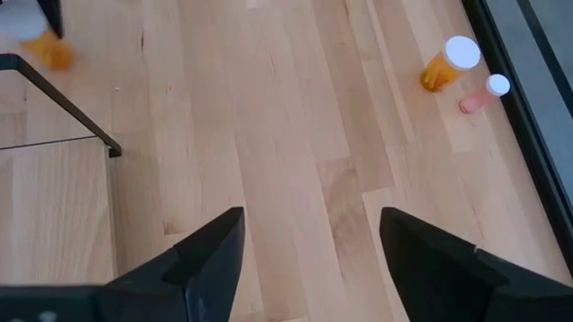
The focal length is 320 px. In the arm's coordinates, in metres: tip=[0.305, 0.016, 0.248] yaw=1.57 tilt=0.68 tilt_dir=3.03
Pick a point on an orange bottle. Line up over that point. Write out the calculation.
Orange bottle: pixel (20, 19)
Spot straight below the gripper: (271, 261)
Error right in the image: about -0.264 m
Error up in the image: about 0.231 m
Image right, in the arm's axes = (cos(yaw), sin(yaw)) = (cos(1.57), sin(1.57)) = (0.001, 1.000)
Image up, in the arm's axes = (-sin(yaw), cos(yaw)) = (-1.000, 0.001)
Move = error right * image right + error up * image up = -0.264 * (0.001, 1.000) + 0.231 * (-1.000, 0.001) = (-0.231, -0.264) m
Goal = tip + move = (0.305, 0.016) + (-0.231, -0.264) = (0.074, -0.248) m
Length of the move = sqrt((-0.231)^2 + (-0.264)^2) = 0.351 m
Already lined up (within 0.02 m)? 0.351 >= 0.02, so no
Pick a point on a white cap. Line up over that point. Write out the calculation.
White cap: pixel (462, 53)
Spot straight below the gripper: (271, 261)
Error right in the image: about 0.225 m
Error up in the image: about 0.241 m
Image right, in the arm's axes = (cos(yaw), sin(yaw)) = (cos(1.57), sin(1.57)) = (0.001, 1.000)
Image up, in the arm's axes = (-sin(yaw), cos(yaw)) = (-1.000, 0.001)
Move = error right * image right + error up * image up = 0.225 * (0.001, 1.000) + 0.241 * (-1.000, 0.001) = (-0.241, 0.225) m
Goal = tip + move = (0.305, 0.016) + (-0.241, 0.225) = (0.064, 0.241) m
Length of the move = sqrt((-0.241)^2 + 0.225^2) = 0.330 m
Already lined up (within 0.02 m)? 0.330 >= 0.02, so no
